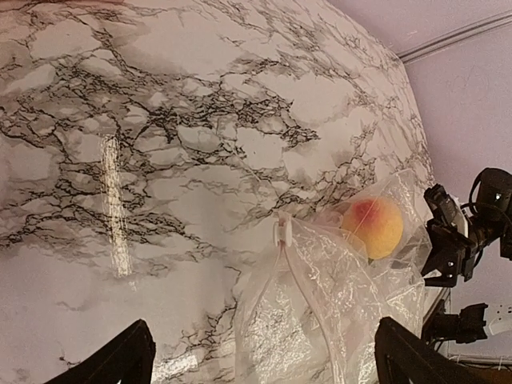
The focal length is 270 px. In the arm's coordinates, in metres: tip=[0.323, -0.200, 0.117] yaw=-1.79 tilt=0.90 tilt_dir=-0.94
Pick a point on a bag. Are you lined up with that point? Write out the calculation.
Bag: at (289, 332)
Spot straight below the gripper: (164, 295)
Offset right in the image: about 0.125 m
Offset up in the image: about -0.050 m
Image right, in the arm's axes = (cos(yaw), sin(yaw)) = (cos(-1.79), sin(-1.79)) = (-0.217, -0.976)
Image up, in the arm's axes = (-sin(yaw), cos(yaw)) = (0.976, -0.217)
Move = offset right * image right + offset up * image up = 0.125 * (-0.217, -0.976) + (-0.050) * (0.976, -0.217) = (-0.076, -0.111) m
New position = tip + move = (0.323, -0.200) + (-0.076, -0.111) = (0.247, -0.311) m
Distance to move = sqrt((-0.076)^2 + (-0.111)^2) = 0.135 m
Lined up (within 0.02 m)? 0.135 >= 0.02, so no
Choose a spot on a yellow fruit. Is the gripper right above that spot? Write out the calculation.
Yellow fruit: at (374, 218)
Spot straight below the gripper: (164, 295)
Offset right in the image: about 0.197 m
Offset up in the image: about 0.064 m
Image right, in the arm's axes = (cos(yaw), sin(yaw)) = (cos(-1.79), sin(-1.79)) = (-0.217, -0.976)
Image up, in the arm's axes = (-sin(yaw), cos(yaw)) = (0.976, -0.217)
Move = offset right * image right + offset up * image up = 0.197 * (-0.217, -0.976) + 0.064 * (0.976, -0.217) = (0.020, -0.206) m
New position = tip + move = (0.323, -0.200) + (0.020, -0.206) = (0.343, -0.406) m
Distance to move = sqrt(0.020^2 + (-0.206)^2) = 0.207 m
Lined up (within 0.02 m)? 0.207 >= 0.02, so no
